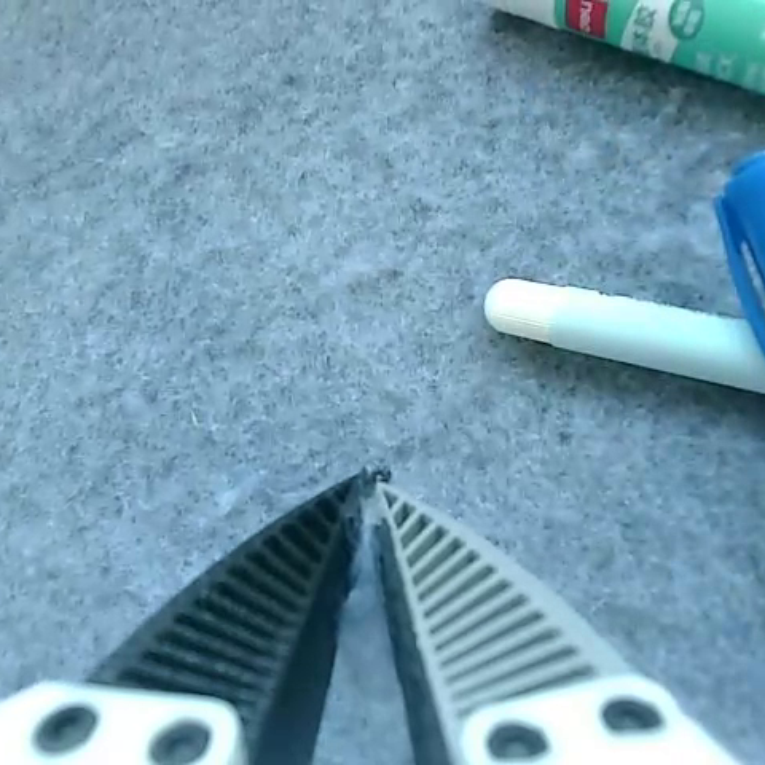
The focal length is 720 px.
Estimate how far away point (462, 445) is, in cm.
15.0
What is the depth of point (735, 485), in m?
0.13
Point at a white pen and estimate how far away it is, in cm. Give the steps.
Pixel: (614, 333)
Endpoints: (485, 298), (764, 359)
Size in pixels = sqrt((764 - 485)**2 + (359 - 298)**2) = 286 px
True size ~ 5.1 cm
Depth = focal length * true size / size in pixels = 720 * 5.1 / 286 = 12.8 cm
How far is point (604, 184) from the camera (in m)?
0.15
